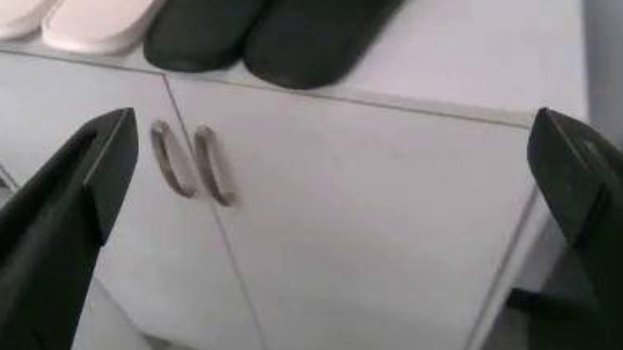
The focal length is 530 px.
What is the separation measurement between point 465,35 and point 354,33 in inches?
3.51

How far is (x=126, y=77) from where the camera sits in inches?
16.97

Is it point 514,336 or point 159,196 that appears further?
point 514,336

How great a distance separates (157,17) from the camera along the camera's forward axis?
0.419m

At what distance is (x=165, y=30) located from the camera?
1.343 feet

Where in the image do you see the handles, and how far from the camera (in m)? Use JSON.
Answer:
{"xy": [212, 166], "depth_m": 0.498}

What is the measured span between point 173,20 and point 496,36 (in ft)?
0.826

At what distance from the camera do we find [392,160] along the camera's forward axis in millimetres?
434

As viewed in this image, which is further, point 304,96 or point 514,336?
point 514,336

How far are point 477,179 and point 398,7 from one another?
0.154 meters

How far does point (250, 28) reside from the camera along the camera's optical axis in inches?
16.03

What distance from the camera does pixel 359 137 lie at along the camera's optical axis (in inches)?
16.65

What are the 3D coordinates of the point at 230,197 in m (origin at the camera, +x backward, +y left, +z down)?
(-0.533, 0.081, 0.022)

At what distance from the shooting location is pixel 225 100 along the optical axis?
425 millimetres

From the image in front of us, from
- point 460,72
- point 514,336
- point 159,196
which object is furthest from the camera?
point 514,336

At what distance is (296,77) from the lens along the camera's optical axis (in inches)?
15.10

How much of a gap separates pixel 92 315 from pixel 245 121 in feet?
2.983

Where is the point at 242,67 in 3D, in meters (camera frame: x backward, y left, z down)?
(-0.400, 0.053, -0.082)
